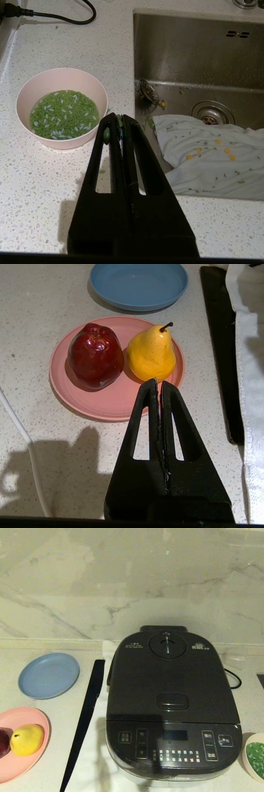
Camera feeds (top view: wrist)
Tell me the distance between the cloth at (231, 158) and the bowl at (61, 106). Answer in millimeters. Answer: My estimate is 428 mm.
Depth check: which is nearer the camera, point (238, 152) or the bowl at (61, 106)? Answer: Should be the bowl at (61, 106).
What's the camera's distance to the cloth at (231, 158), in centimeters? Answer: Somewhere near 58.8 cm.
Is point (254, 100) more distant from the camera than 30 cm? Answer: Yep.
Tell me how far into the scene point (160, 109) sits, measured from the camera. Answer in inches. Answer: Roughly 24.9 in from the viewpoint.
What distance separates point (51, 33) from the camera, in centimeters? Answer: Its depth is about 43.1 cm.
